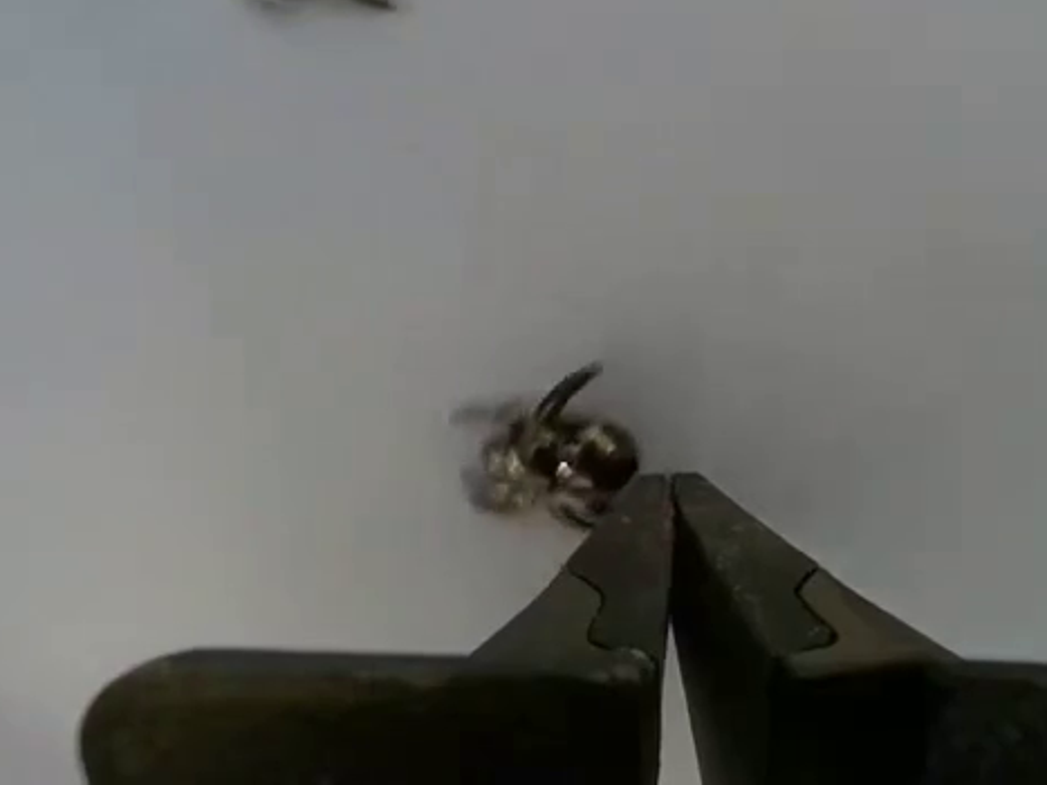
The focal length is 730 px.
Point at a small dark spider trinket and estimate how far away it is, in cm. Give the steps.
Position in the image: (559, 456)
Edges: (474, 499), (624, 429)
Apparent size = √((624 − 474)² + (499 − 429)²) = 166 px
Actual size ≈ 2.7 cm
Distance from the camera = focal length × actual size ÷ apparent size = 730 × 2.7 ÷ 166 = 11.9 cm
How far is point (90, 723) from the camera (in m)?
0.037
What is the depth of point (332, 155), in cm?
11.3
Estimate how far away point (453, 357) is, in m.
0.113
